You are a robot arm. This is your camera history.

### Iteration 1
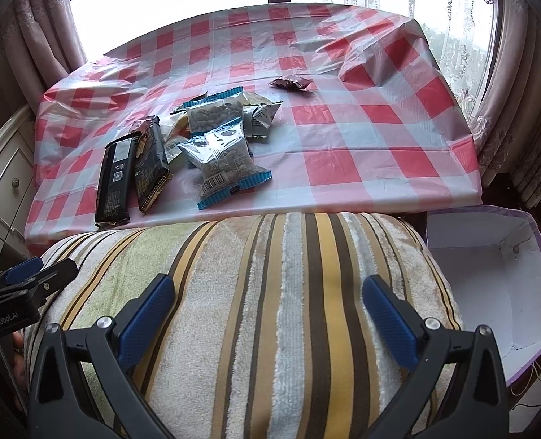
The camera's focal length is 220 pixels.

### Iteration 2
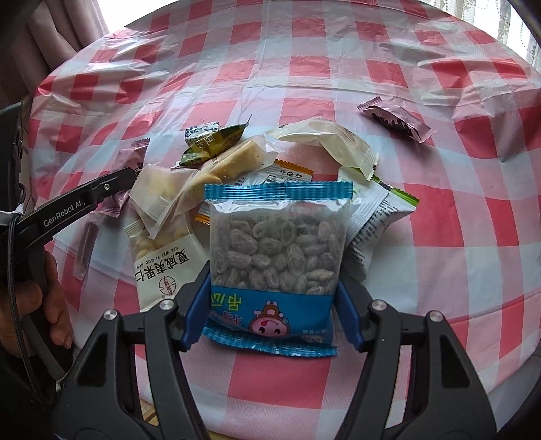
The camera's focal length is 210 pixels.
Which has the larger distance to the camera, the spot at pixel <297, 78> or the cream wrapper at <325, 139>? the spot at pixel <297, 78>
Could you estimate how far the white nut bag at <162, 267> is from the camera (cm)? 12.0 centimeters
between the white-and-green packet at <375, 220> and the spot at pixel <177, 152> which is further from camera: the spot at pixel <177, 152>
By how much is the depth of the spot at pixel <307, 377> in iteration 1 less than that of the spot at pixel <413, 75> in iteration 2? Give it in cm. 13.3 centimeters
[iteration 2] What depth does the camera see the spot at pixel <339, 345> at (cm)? 10.0 centimeters
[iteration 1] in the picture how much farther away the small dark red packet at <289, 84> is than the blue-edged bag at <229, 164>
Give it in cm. 12.8 centimeters
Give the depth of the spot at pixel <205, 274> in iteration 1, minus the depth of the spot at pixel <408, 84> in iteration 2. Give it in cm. -8.8 centimeters
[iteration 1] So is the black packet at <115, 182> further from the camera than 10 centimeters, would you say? yep
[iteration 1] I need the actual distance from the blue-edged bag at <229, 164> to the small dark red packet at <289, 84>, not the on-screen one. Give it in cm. 23.3 centimeters
